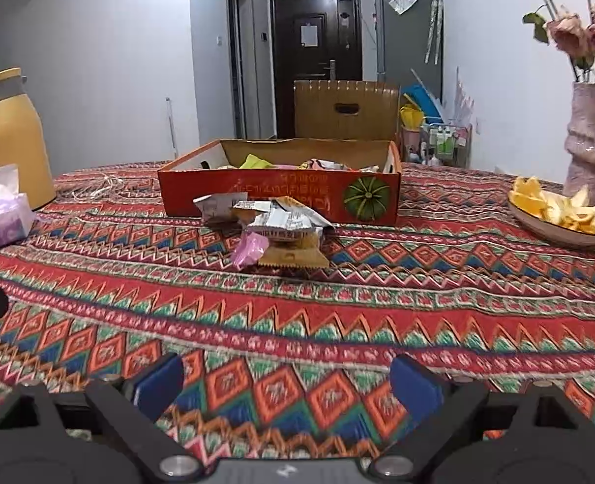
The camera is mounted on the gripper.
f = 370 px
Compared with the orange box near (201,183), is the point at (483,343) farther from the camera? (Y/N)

N.

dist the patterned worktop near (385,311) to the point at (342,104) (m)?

1.133

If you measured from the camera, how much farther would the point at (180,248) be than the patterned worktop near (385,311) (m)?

0.117

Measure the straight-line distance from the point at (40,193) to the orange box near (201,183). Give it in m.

0.428

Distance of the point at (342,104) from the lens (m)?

1.274

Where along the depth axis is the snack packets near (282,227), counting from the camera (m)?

0.332

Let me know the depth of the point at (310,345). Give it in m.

0.262

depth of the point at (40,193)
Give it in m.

0.618

